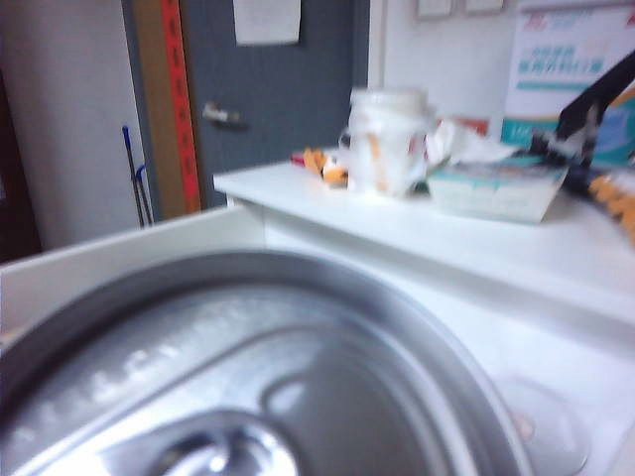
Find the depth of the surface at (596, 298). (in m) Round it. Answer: I'd say 0.33 meters.
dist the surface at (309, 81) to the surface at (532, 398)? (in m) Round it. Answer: Estimated: 1.12 meters.
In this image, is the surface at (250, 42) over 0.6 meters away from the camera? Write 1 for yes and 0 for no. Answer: 1
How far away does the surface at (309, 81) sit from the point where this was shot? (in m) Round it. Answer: Depth: 1.32 meters.
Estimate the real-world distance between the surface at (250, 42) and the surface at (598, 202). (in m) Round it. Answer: Looks like 1.15 meters.
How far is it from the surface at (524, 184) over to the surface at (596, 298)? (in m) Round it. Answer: Estimated: 0.15 meters.
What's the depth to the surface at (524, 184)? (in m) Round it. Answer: Around 0.44 meters.
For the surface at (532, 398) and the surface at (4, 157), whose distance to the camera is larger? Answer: I think the surface at (4, 157).
